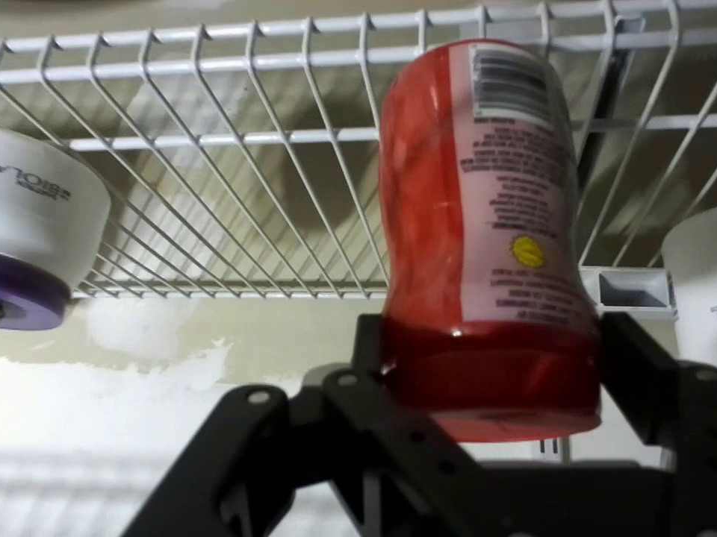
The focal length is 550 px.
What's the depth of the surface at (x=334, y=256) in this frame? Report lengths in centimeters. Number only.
43.4

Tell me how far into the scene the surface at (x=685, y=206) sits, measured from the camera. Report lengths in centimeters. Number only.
31.3

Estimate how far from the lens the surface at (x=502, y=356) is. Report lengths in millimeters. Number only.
134

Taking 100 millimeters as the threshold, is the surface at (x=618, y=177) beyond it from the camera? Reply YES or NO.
YES.

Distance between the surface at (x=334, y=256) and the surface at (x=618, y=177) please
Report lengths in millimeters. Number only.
219

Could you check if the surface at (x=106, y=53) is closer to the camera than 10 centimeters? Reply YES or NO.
NO.

